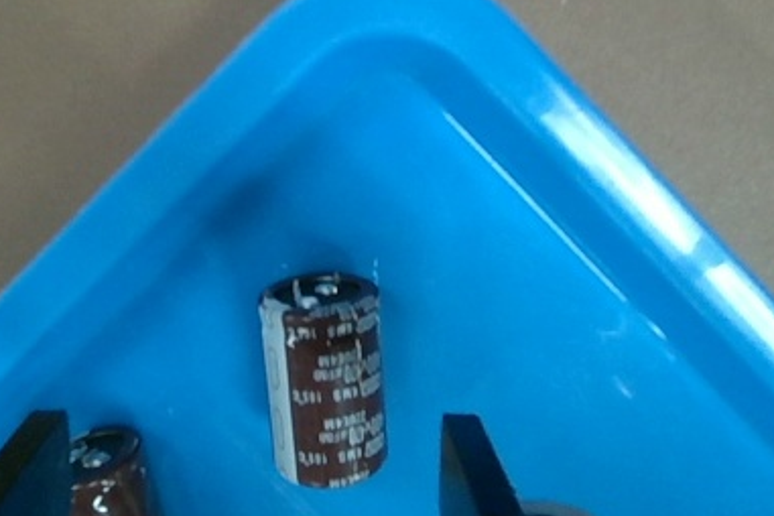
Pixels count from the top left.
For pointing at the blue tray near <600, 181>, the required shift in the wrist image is up.
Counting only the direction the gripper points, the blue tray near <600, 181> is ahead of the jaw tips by 1.1 centimeters.
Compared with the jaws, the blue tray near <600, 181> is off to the right.
